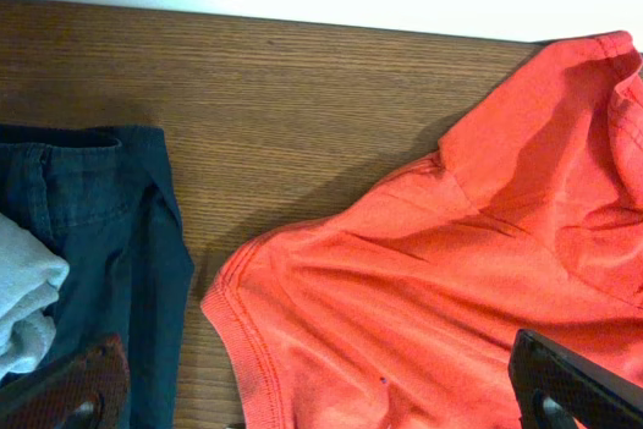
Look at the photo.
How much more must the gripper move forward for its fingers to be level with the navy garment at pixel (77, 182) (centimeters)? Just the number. 10.3
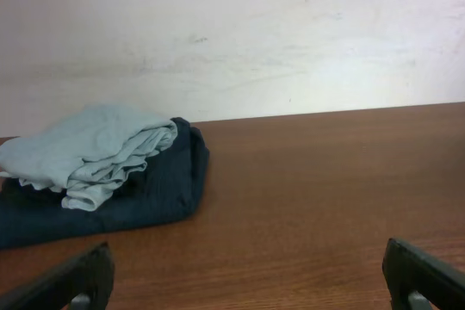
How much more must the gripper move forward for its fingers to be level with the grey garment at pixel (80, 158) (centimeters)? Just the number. 21.5
